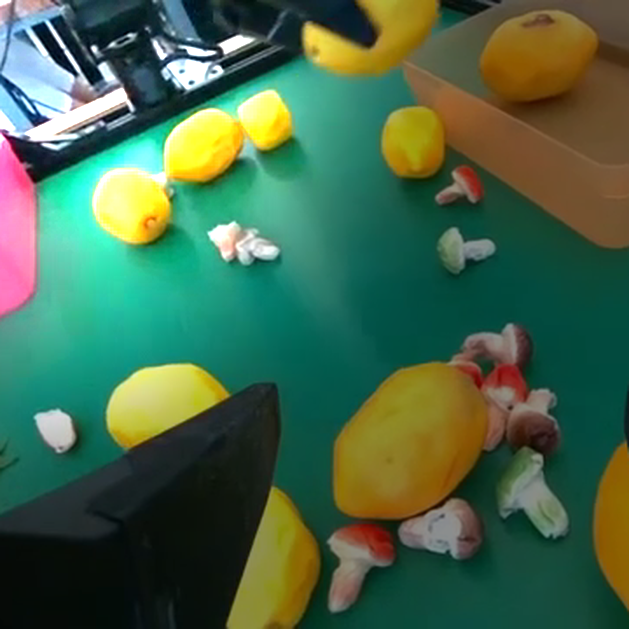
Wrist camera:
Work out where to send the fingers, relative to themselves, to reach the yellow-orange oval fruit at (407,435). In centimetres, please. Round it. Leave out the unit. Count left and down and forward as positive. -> +1, +7, +11
